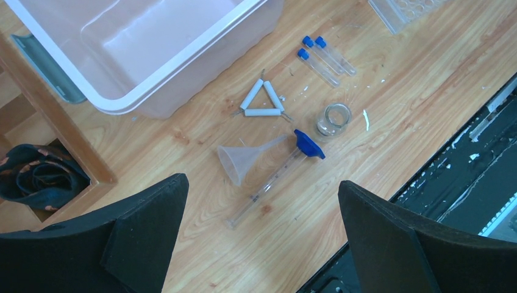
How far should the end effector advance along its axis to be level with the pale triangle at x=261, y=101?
241 mm forward.

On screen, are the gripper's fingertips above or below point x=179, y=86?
Below.

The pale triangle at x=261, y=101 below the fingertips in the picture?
No.

